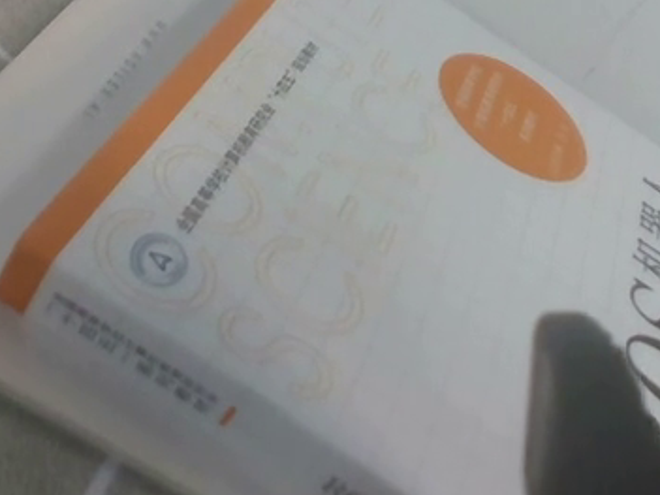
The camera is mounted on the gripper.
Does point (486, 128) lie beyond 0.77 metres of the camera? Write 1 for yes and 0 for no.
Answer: 0
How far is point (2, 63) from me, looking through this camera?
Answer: 0.277 metres
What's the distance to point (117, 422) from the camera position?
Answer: 0.222 metres
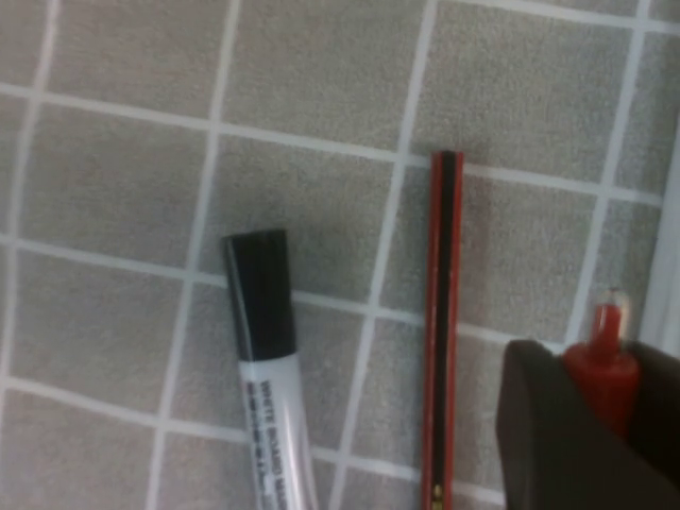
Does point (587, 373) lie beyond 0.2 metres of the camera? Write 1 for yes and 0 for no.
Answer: 0
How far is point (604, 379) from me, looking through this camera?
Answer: 0.098 metres
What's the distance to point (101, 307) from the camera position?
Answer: 0.175 metres
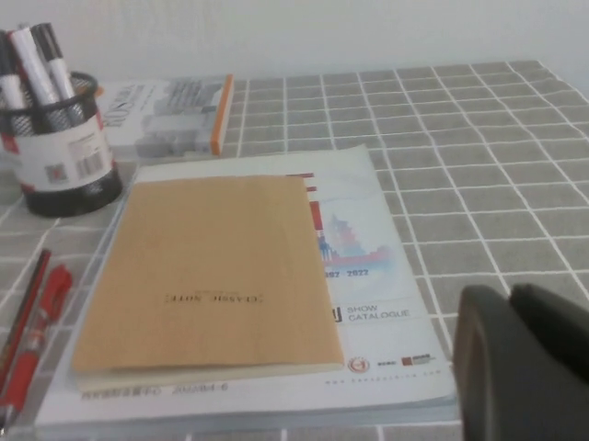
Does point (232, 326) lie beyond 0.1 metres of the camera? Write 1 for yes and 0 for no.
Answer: 1
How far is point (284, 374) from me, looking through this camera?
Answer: 0.294 metres
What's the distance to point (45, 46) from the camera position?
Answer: 0.433 metres
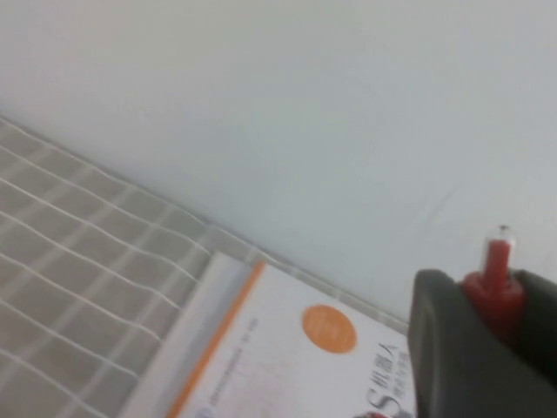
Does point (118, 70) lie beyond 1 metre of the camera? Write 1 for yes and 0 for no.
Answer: 0
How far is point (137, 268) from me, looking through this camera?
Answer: 0.482 metres
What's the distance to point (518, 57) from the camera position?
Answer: 0.394 metres
